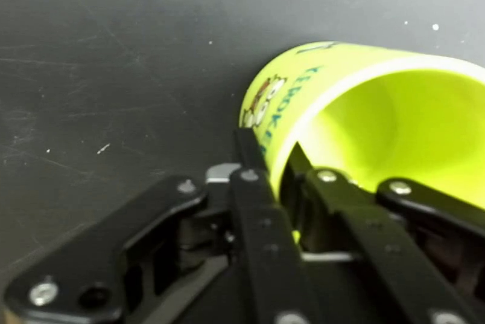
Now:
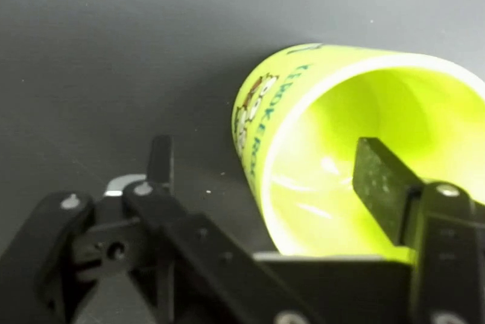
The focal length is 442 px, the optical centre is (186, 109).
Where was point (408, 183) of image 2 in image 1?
on the gripper
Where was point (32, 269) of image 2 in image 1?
on the gripper
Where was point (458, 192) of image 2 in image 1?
on the gripper
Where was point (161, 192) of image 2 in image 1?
on the gripper
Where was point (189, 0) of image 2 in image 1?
out of view
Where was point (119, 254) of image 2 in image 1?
on the gripper
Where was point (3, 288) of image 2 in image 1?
on the gripper
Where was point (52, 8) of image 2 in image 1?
out of view
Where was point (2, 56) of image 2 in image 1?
out of view
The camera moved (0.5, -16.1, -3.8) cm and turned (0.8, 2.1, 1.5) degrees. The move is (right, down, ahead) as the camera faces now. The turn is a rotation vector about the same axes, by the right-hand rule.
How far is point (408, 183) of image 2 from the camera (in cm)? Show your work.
Same point in image 1: it moves with the camera, so can't triangulate
Depth ≈ 12.9 cm
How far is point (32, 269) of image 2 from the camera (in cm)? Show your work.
Same point in image 1: it moves with the camera, so can't triangulate
Depth ≈ 8.9 cm
